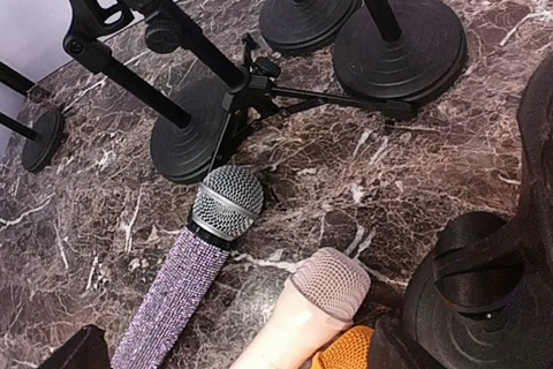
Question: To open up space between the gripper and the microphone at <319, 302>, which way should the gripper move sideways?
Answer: Left

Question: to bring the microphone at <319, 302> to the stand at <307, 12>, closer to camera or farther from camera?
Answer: Farther

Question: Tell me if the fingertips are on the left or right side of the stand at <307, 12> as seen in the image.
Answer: Left

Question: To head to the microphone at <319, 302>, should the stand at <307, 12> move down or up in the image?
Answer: Down

